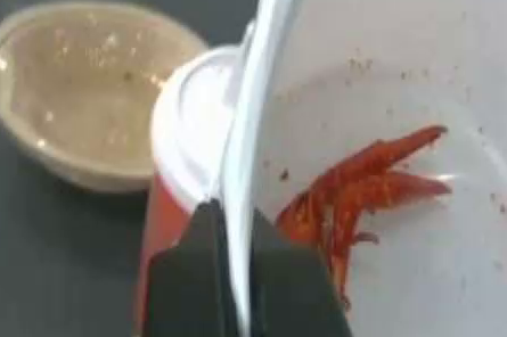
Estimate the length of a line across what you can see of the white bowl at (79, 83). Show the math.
True size: about 15.3 cm
Edge pixels: (45, 166), (114, 2)
Apparent size = sqrt((114 - 45)^2 + (166 - 2)^2) = 178 px
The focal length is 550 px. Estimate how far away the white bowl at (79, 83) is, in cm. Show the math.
Depth = focal length * true size / apparent size = 550 * 15.3 / 178 = 47.3 cm
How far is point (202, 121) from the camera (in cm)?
29.7
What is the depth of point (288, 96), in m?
0.18
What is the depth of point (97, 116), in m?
0.51
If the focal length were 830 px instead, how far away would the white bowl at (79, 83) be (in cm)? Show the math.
Depth = focal length * true size / apparent size = 830 * 15.3 / 178 = 71.3 cm
